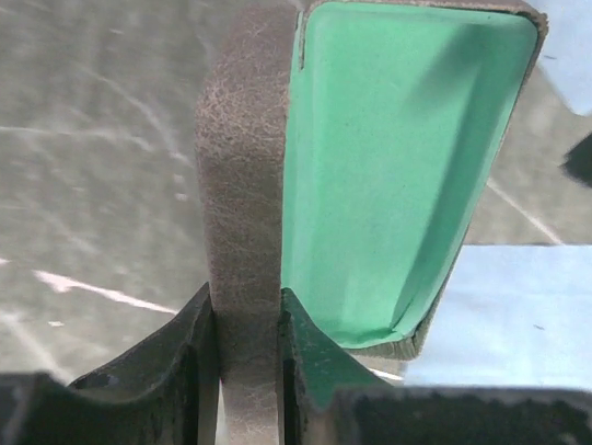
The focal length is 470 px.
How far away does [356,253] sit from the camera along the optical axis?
0.680 feet

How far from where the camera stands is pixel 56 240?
0.273 m

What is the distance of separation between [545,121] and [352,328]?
0.171m

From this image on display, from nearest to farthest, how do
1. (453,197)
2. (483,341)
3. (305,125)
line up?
(305,125), (453,197), (483,341)

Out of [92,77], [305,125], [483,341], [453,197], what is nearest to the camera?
[305,125]

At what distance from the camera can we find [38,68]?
25.9 centimetres

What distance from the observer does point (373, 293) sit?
8.78 inches

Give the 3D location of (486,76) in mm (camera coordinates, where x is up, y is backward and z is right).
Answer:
(44, -147, 58)

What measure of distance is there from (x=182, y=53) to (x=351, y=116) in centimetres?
14.3

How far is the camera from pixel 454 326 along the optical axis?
0.300 meters

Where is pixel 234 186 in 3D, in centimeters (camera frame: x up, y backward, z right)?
(0.7, -8.8, -1.1)

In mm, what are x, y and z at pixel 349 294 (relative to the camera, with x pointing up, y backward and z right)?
(-34, -223, 25)

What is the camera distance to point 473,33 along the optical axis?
0.453ft

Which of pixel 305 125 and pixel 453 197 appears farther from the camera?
pixel 453 197

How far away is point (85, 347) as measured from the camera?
0.284 m

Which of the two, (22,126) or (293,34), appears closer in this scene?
(293,34)

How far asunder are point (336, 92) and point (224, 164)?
0.268 feet

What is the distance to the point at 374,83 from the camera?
0.506 feet

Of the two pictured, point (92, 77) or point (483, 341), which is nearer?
point (92, 77)

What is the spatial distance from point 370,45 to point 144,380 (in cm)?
11.4

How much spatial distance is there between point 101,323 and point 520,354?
266 millimetres

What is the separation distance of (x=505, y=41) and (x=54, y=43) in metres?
0.234

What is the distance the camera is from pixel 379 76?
0.152m
